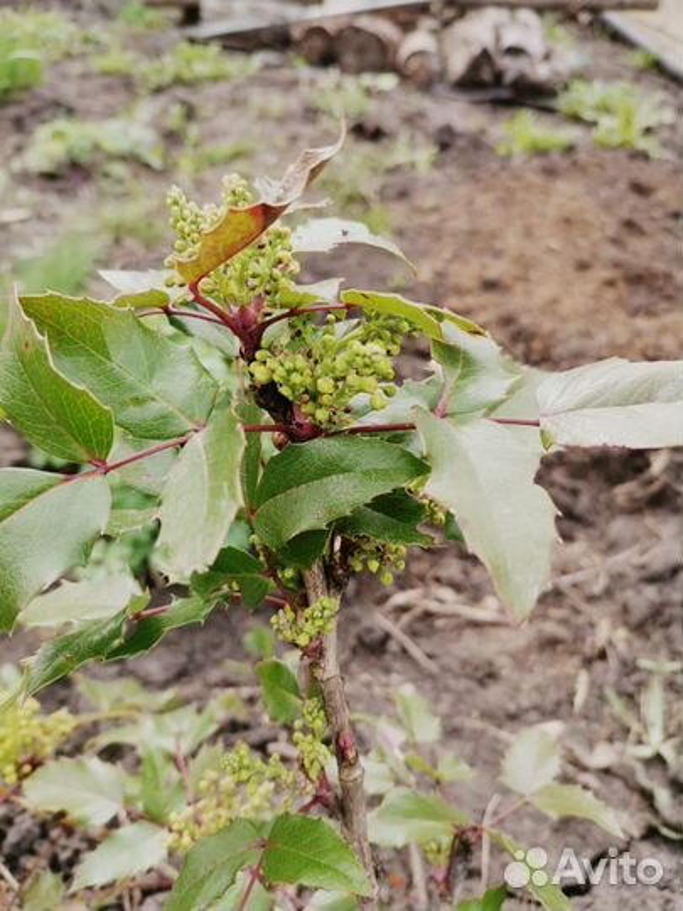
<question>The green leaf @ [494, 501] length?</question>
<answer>0.061 m</answer>
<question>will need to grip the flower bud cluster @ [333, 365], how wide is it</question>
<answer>0.052 m</answer>
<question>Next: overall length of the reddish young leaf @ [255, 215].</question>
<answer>0.072 m</answer>
